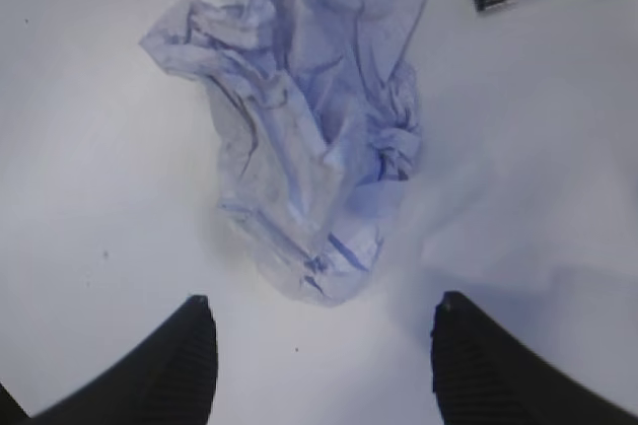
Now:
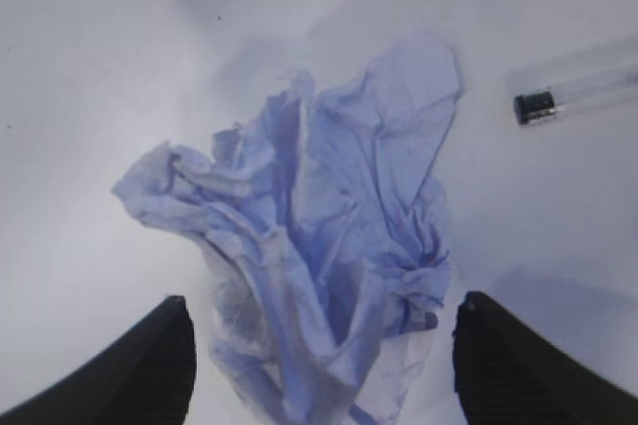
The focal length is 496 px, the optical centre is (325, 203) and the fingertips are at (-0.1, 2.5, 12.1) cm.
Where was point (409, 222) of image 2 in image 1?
[385, 95]
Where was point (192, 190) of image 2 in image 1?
[206, 42]
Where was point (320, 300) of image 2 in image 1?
[315, 120]
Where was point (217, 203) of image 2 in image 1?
[229, 50]
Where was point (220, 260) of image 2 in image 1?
[230, 107]
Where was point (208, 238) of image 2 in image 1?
[221, 83]
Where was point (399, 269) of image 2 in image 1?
[376, 128]
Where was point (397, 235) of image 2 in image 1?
[375, 104]
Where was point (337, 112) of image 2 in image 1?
out of view
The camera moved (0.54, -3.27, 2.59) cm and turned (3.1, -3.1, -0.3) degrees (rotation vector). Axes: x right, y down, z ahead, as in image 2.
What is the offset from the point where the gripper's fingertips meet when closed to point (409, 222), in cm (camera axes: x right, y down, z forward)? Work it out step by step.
Same point in image 1: (385, 95)
Lens distortion: small
With the camera's turn undone = (385, 95) rotated by (-3.1, 3.1, 0.3) degrees = (412, 122)
Shift in y = 122 - 222 = -100 px
Pixels from centre = 122 - 203 = -81 px
Depth = (focal length * move down - pixels from centre * move ahead) / shift = (496 * (-3.27) - (-81) * 2.59) / (-100) = (-1621.92 - (-209.79)) / (-100) = -1412.13 / (-100) = 14.1 cm
Right of the camera = (x - centre x) * depth / focal length = (409 - 325) * 14.1 / 496 = 2.4 cm
Down from the camera = (y - centre y) * depth / focal length = (222 - 203) * 14.1 / 496 = 0.5 cm
Offset = (right, down, depth) - fingertips = (2.4, 0.5, 14.1) - (-0.1, 2.5, 12.1) = (2.5, -2.0, 2.0) cm
Would closing now pinch that exact spot? no
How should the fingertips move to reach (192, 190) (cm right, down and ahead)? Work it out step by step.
Same point in image 1: (206, 42)
Lens distortion: small
With the camera's turn undone = (206, 42) rotated by (-3.1, 3.1, 0.3) degrees = (236, 72)
Shift in y = 72 - 190 = -118 px
Pixels from centre = 72 - 203 = -131 px
Depth = (focal length * move down - pixels from centre * move ahead) / shift = (496 * (-3.27) - (-131) * 2.59) / (-118) = (-1621.92 - (-339.29)) / (-118) = -1282.63 / (-118) = 10.9 cm
Right of the camera = (x - centre x) * depth / focal length = (192 - 325) * 10.9 / 496 = -2.9 cm
Down from the camera = (y - centre y) * depth / focal length = (190 - 203) * 10.9 / 496 = -0.3 cm
Offset = (right, down, depth) - fingertips = (-2.9, -0.3, 10.9) - (-0.1, 2.5, 12.1) = (-2.8, -2.8, -1.2) cm
Would closing now pinch that exact spot? no
